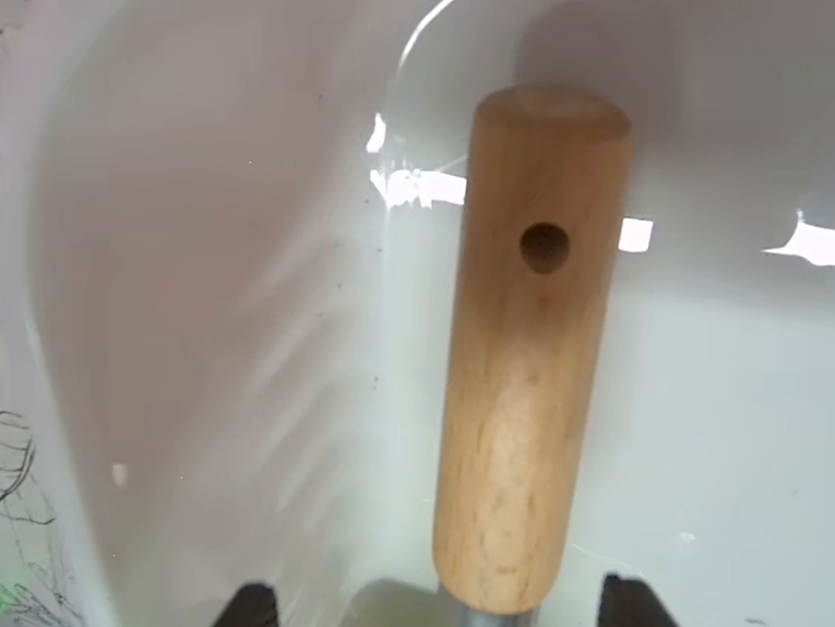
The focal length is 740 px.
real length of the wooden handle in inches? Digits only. 3
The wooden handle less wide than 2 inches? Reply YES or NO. YES.
